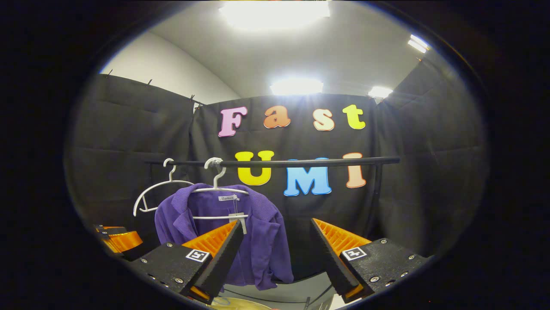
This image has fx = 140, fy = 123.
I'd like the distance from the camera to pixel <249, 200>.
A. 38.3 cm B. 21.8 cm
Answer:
A
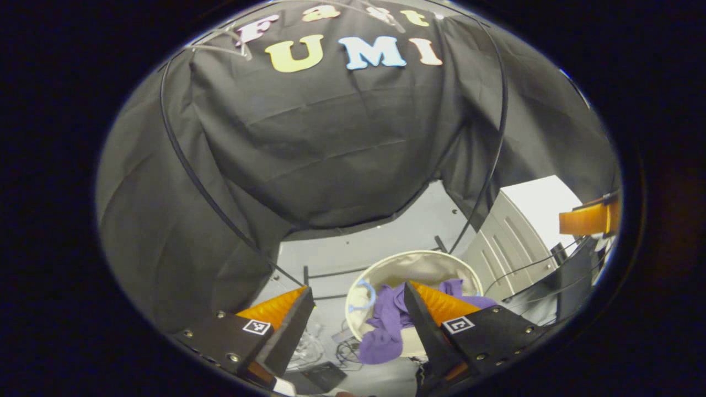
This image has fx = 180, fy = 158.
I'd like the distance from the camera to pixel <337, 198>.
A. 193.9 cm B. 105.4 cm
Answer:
B
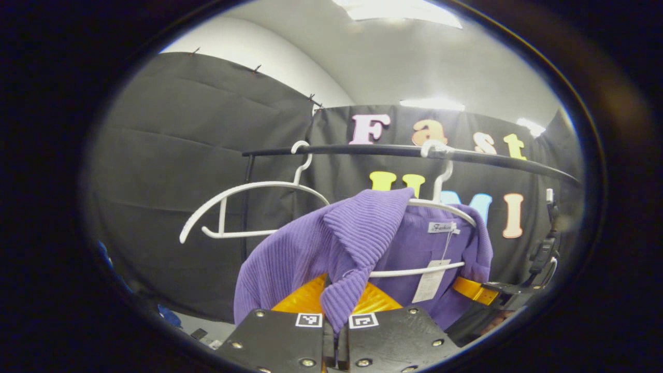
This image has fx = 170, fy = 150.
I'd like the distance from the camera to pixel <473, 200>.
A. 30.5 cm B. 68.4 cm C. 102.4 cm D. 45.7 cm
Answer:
B
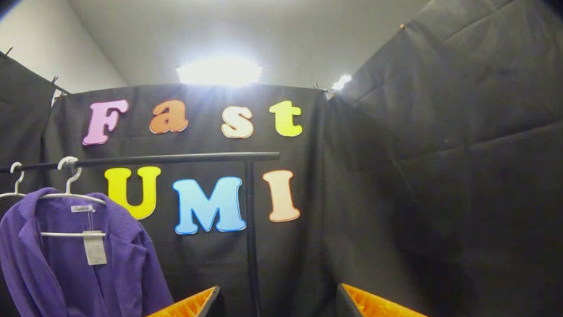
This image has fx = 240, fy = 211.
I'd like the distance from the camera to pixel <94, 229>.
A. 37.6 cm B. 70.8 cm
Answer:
A
